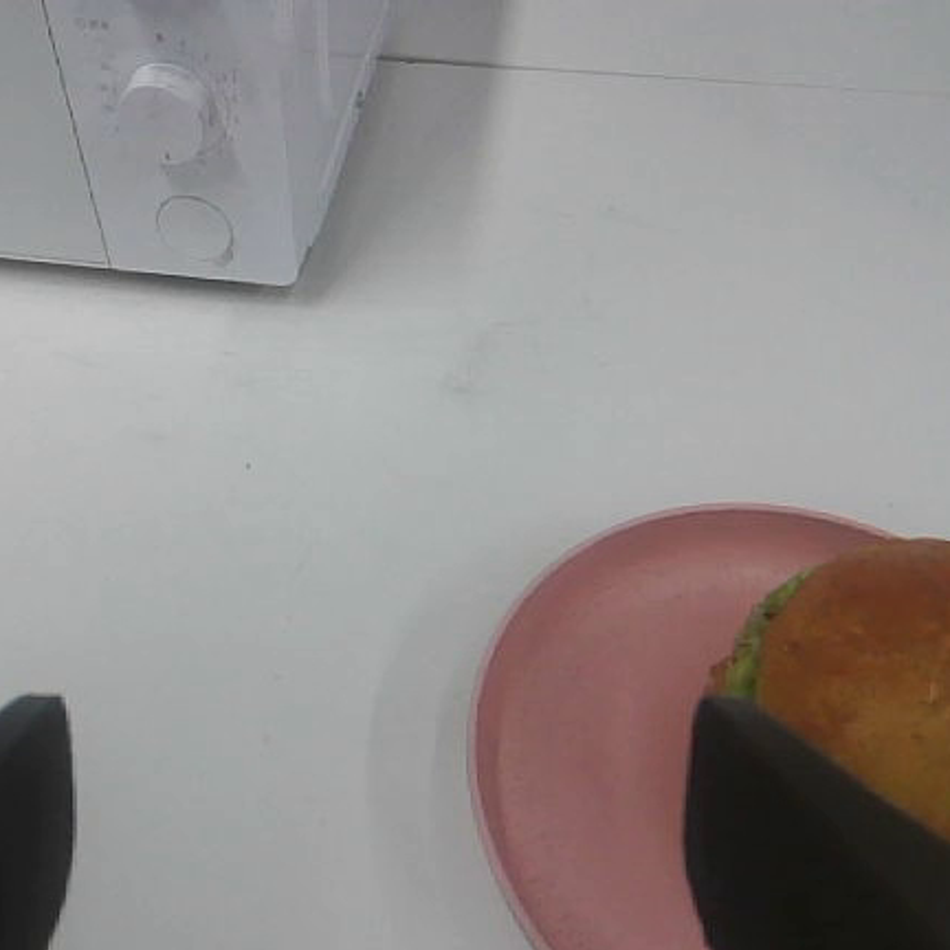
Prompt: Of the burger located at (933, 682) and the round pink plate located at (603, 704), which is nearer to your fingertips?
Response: The burger.

